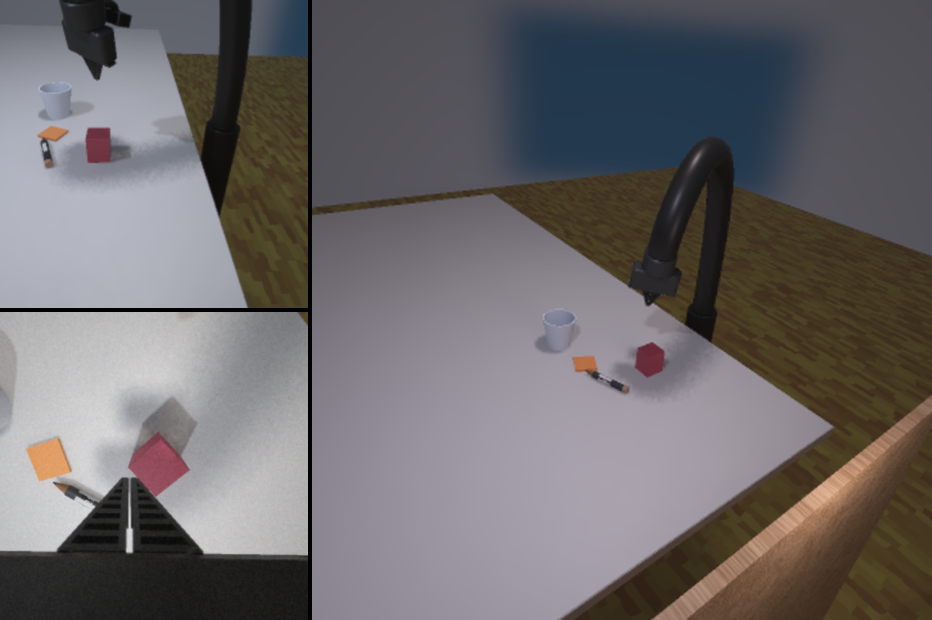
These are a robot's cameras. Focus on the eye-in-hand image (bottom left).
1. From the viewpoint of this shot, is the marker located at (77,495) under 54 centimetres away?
yes
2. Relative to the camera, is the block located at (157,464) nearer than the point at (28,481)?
yes
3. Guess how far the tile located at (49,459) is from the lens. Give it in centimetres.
roughly 26.5 centimetres
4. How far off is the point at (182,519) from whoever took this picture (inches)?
roughly 12.0 inches
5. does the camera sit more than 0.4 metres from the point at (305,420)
no
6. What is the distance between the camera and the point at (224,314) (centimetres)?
roughly 22.7 centimetres
